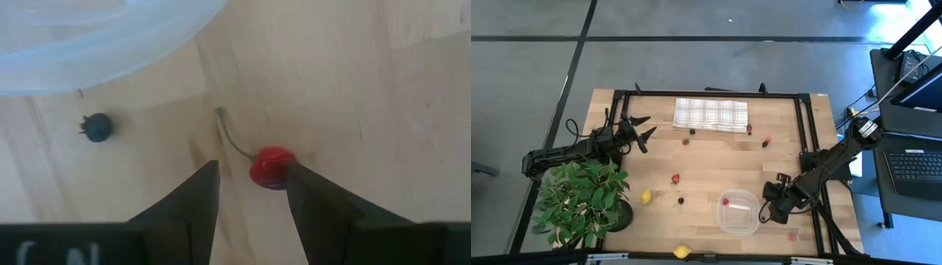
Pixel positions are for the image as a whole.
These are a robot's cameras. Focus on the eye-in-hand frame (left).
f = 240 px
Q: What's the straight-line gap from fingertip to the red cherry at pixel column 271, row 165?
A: Estimated at 1.1 centimetres.
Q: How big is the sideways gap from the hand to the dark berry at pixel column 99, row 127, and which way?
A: Roughly 7.9 centimetres to the left for the dark berry at pixel column 99, row 127.
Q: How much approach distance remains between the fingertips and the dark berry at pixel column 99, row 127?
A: That'd be 1.9 centimetres.
